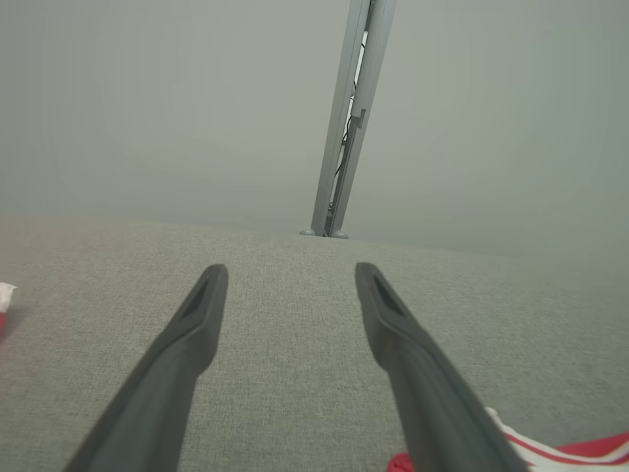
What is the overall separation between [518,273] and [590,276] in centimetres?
12.9

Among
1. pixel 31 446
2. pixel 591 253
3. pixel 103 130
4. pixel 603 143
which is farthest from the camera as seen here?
pixel 591 253

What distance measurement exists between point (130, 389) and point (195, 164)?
643mm

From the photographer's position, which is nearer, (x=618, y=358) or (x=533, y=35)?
(x=618, y=358)

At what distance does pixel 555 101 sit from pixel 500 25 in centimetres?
18.7

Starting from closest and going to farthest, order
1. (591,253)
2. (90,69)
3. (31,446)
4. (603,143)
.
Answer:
(31,446), (90,69), (603,143), (591,253)

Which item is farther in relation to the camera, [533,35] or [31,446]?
[533,35]

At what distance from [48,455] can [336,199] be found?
2.051ft

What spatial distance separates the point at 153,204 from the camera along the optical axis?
675mm

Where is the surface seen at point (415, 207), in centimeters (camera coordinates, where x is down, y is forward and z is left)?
(-6.3, 72.7, -22.3)

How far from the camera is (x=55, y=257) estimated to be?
290mm

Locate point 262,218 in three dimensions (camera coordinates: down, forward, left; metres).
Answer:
(-0.038, 0.708, 0.115)

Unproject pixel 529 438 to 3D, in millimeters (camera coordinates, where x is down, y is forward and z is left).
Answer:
(126, 194, -133)

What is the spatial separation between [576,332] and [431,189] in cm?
44.7

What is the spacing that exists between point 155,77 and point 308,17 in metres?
0.29

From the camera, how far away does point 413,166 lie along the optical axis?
2.244ft

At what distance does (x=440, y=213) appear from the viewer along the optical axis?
73.6cm

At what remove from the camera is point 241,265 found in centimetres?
32.3

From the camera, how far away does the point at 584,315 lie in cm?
33.9

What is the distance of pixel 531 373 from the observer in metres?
0.25

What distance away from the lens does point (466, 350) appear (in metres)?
0.26

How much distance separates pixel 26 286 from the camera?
24.5cm

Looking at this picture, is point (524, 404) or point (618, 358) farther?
point (618, 358)
